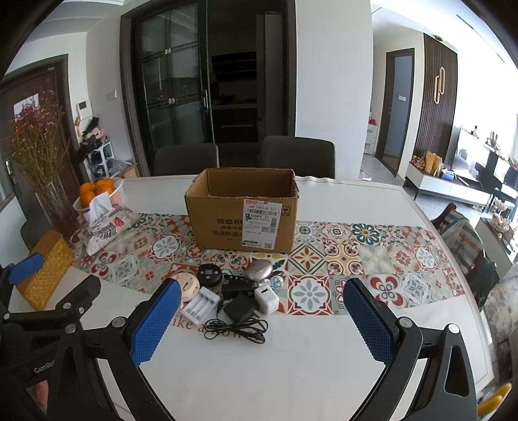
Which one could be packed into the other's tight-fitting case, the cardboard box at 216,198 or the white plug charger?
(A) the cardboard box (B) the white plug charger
B
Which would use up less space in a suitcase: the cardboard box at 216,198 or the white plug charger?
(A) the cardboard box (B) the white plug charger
B
